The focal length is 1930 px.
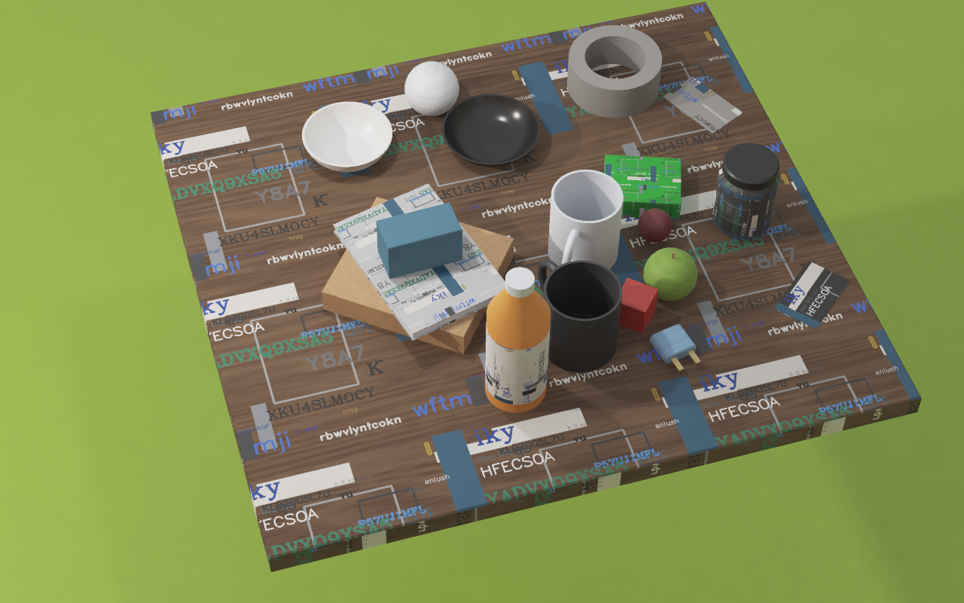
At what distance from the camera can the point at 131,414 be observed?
295.2cm

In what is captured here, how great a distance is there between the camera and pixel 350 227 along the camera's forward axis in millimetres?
2212

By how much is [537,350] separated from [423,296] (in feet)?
0.593

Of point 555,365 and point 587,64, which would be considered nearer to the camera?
point 555,365

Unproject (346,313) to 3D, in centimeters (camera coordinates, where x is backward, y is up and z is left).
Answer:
(-218.3, -1.4, 15.4)

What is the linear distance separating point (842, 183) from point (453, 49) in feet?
2.413

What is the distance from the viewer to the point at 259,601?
2.748 m

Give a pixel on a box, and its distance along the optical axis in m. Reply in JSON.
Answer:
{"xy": [419, 240], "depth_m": 2.131}

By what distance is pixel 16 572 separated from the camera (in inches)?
109.21

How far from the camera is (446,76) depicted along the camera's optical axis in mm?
2348

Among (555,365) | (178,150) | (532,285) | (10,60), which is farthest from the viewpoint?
(10,60)

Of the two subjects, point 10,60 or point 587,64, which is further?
point 10,60

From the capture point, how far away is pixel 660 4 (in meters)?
3.547

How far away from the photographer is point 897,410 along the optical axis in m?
2.130

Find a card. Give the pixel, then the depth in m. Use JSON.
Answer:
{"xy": [812, 295], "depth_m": 2.213}

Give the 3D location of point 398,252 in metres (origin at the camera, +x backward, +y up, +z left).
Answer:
(-2.133, 0.054, 0.093)

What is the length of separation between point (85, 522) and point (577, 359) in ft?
3.339

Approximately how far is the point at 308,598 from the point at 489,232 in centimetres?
77.1

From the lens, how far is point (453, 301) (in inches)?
84.46
